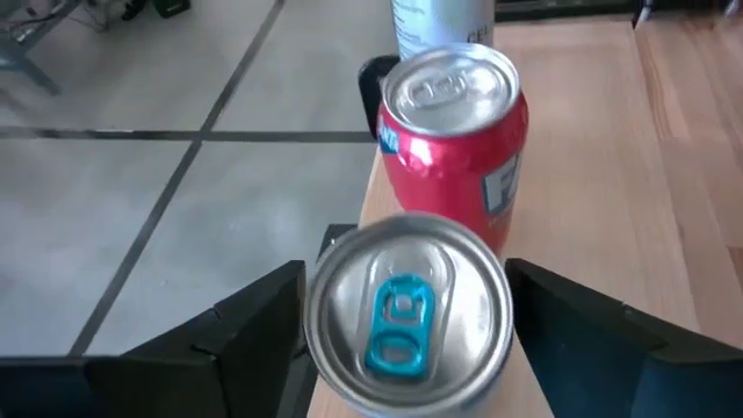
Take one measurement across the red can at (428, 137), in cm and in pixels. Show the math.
Actual size ≈ 6.0 cm
Endpoints: (378, 128), (519, 155)
Size in pixels = sqrt((519 - 378)^2 + (155 - 128)^2) = 144 px
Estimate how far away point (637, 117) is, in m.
0.28
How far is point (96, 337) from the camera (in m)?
1.43
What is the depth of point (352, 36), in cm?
223.9
